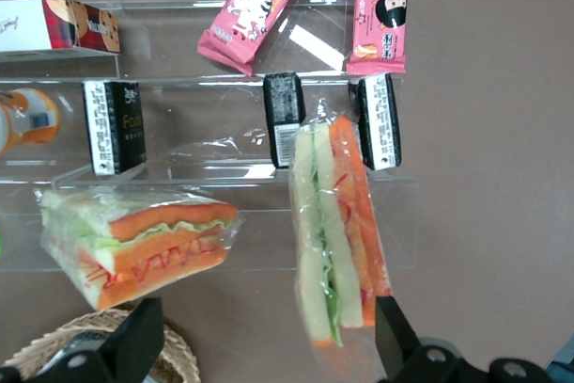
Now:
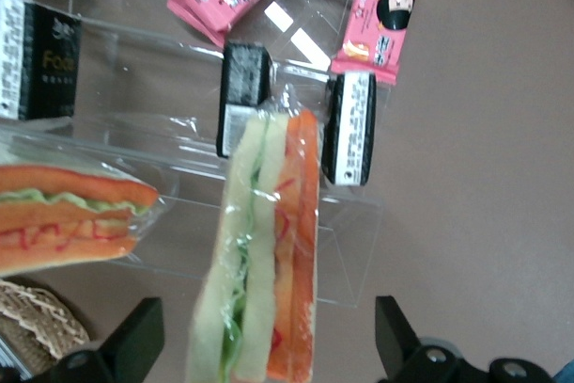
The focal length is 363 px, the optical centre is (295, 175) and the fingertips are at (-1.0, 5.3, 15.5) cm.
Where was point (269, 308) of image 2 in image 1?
[353, 273]
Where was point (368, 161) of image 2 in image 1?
[398, 145]
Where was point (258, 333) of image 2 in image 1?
[350, 293]
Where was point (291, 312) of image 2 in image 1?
[370, 274]
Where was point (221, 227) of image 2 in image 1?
[301, 222]
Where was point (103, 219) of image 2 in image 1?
[204, 237]
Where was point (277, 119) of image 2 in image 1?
[320, 129]
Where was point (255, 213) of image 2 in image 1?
[324, 206]
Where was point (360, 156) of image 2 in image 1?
[391, 143]
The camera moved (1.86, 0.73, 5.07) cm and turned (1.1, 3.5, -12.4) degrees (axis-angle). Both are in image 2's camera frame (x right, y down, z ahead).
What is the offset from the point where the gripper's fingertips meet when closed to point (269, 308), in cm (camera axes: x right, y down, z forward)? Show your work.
In image 1: (353, 273)
Lens distortion: small
Without the rotation = (353, 273) rotated by (-1.1, -3.5, 12.4) degrees = (308, 288)
Parallax in x = 308 - 269 = 39 px
Pixels from centre = 308 - 295 = 13 px
Depth = (focal length × move right - pixels from centre × move ahead) / parallax = (363 × 1.86 - 13 × 5.07) / 39 = (675.18 - 65.91) / 39 = 609.27 / 39 = 15.6 cm
Right of the camera = (x - centre x) × depth / focal length = (269 - 295) × 15.6 / 363 = -1.1 cm
Down from the camera = (y - centre y) × depth / focal length = (308 - 175) × 15.6 / 363 = 5.7 cm
From the fingertips = (right, down, depth) - fingertips = (-1.1, 5.7, 15.6) - (-1.0, 5.3, 15.5) = (-0.1, 0.4, 0.1) cm
Would closing now pinch that exact spot? yes
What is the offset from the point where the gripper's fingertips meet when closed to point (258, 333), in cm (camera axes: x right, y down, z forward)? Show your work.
In image 1: (350, 293)
Lens distortion: small
Without the rotation = (350, 293) rotated by (-1.1, -3.5, 12.4) degrees = (301, 307)
Parallax in x = 301 - 258 = 43 px
Pixels from centre = 301 - 295 = 6 px
Depth = (focal length × move right - pixels from centre × move ahead) / parallax = (363 × 1.86 - 6 × 5.07) / 43 = (675.18 - 30.42) / 43 = 644.76 / 43 = 15.0 cm
Right of the camera = (x - centre x) × depth / focal length = (258 - 295) × 15.0 / 363 = -1.5 cm
Down from the camera = (y - centre y) × depth / focal length = (333 - 175) × 15.0 / 363 = 6.5 cm
From the fingertips = (right, down, depth) - fingertips = (-1.5, 6.5, 15.0) - (-1.0, 5.3, 15.5) = (-0.5, 1.2, -0.5) cm
Would closing now pinch that exact spot? maybe
